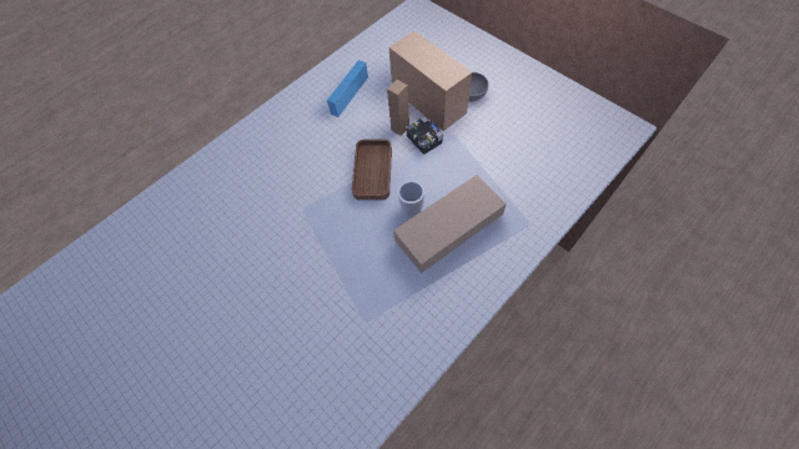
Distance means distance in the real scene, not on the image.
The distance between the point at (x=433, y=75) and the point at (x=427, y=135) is 14.9 centimetres.
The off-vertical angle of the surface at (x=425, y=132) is 90 degrees.
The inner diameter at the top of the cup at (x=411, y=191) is 5.4 centimetres.
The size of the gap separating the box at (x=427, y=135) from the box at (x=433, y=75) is 2.3 centimetres.
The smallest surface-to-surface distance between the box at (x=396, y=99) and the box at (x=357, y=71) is 15.9 centimetres.
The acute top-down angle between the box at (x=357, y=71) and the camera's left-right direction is 62 degrees.
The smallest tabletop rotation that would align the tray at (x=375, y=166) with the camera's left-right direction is 88 degrees.
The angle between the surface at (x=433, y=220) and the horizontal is 0 degrees.
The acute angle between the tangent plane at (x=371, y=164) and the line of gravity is 90 degrees.
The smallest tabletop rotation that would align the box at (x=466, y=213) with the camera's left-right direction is 36 degrees.
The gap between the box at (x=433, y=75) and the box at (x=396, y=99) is 5.8 centimetres.
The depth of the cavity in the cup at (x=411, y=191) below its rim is 6.9 centimetres.
